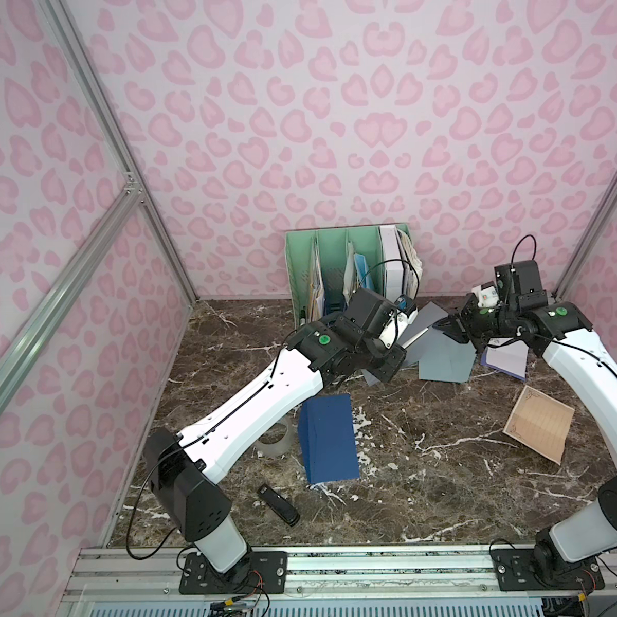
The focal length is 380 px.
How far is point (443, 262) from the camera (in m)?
1.184
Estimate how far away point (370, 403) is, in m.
0.993
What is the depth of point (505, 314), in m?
0.647
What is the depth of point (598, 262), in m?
1.092
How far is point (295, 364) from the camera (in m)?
0.503
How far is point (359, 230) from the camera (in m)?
1.021
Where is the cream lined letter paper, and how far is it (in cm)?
(537, 420), 95.6 cm
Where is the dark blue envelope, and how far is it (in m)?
(328, 444), 0.921 m
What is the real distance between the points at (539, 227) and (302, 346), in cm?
87.8
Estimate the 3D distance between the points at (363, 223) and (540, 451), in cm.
72.7
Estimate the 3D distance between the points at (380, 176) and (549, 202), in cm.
46.1
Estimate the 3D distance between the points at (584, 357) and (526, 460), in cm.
47.7
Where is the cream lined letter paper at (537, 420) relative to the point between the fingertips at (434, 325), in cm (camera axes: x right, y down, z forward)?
28.9, 23.5, 16.5
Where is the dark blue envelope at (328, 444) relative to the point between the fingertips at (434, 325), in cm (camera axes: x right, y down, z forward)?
-22.7, 28.3, 13.0
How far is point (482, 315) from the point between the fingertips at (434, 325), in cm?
12.7
